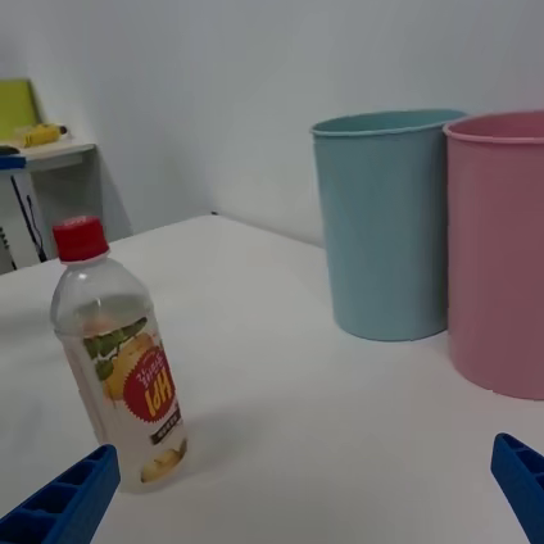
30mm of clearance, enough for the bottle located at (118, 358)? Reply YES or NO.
NO
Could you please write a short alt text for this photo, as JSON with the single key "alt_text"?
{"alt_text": "A clear bottle with a red cap stands on a white table near a teal and a pink open-topped container, with blue gripper fingers at the lower edges."}
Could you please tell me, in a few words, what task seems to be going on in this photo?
Possibly picking up a bottle
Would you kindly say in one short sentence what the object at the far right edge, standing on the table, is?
It is a pink, open-topped container that looks like a bin.
